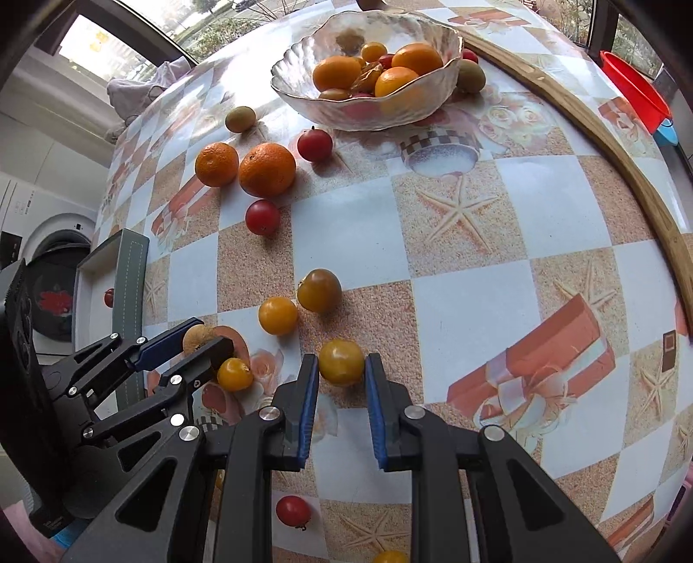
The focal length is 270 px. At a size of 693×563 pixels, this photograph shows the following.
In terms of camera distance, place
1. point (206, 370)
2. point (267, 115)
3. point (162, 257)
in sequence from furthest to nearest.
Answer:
1. point (162, 257)
2. point (267, 115)
3. point (206, 370)

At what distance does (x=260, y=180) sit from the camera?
147 mm

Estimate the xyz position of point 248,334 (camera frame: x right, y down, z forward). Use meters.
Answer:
(-0.058, 0.024, 0.163)

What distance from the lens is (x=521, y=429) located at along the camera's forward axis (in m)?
0.100

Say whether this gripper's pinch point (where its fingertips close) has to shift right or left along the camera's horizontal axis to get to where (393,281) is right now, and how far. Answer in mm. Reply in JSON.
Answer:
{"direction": "right", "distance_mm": 26}

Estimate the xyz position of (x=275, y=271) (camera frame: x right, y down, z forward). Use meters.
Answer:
(-0.040, -0.015, 0.161)

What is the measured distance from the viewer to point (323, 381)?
0.463ft

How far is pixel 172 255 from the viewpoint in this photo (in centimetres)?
20.6

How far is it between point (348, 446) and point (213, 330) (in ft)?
0.380

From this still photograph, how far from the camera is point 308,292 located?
0.428 feet

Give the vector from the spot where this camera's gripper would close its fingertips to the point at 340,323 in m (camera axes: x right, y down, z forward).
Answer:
(-0.001, -0.022, 0.013)

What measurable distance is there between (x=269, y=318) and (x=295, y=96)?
125mm

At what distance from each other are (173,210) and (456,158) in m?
0.250

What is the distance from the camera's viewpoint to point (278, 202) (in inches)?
6.66

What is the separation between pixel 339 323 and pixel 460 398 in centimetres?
7.5

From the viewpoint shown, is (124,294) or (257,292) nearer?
(257,292)

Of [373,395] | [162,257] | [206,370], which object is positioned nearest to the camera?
[373,395]

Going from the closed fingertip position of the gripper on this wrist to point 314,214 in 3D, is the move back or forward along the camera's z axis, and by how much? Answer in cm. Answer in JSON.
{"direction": "forward", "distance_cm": 2.9}

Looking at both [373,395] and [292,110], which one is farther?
[292,110]

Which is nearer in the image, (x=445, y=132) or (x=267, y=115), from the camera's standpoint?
(x=445, y=132)

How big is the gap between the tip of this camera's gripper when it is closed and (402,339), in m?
0.034

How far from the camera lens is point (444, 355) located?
0.398ft

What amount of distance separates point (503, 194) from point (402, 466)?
0.140 m

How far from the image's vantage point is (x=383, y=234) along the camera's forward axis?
141 millimetres

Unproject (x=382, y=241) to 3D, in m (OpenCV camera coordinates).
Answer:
(0.023, -0.029, 0.141)

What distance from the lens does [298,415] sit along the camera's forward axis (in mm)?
77

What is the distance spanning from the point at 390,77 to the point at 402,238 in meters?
0.101
